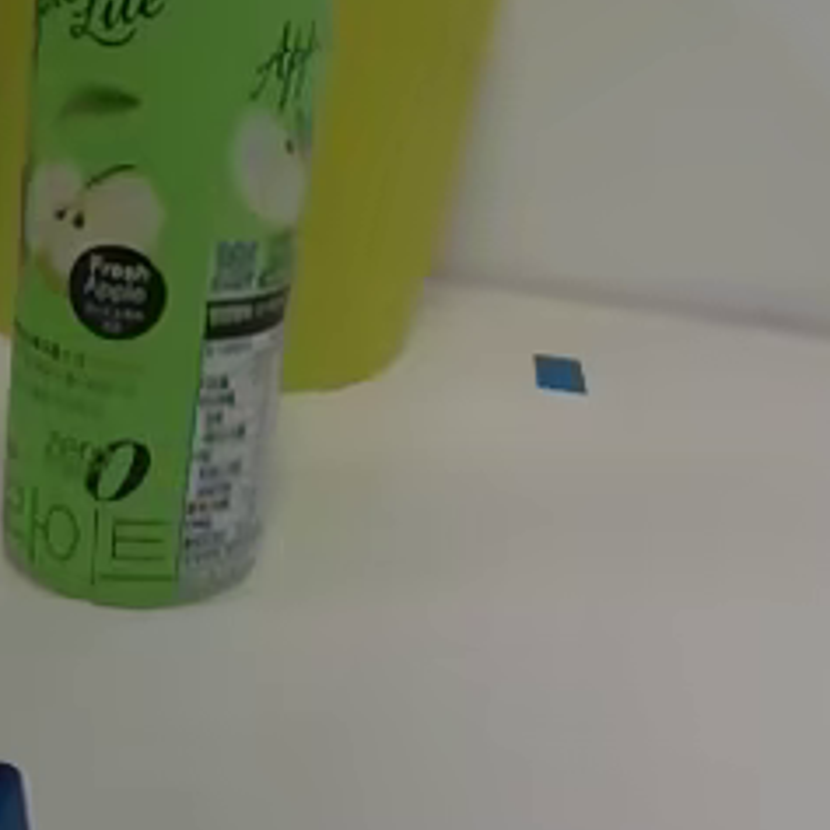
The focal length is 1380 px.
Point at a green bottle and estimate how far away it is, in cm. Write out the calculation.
Pixel: (180, 64)
Edges: (32, 117), (311, 136)
Span in pixels = sqrt((311 - 32)^2 + (136 - 117)^2) = 280 px
True span: about 6.0 cm
Depth = focal length * true span / span in pixels = 1380 * 6.0 / 280 = 29.6 cm
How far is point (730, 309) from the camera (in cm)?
65.3
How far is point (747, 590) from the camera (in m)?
0.40
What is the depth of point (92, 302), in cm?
29.8
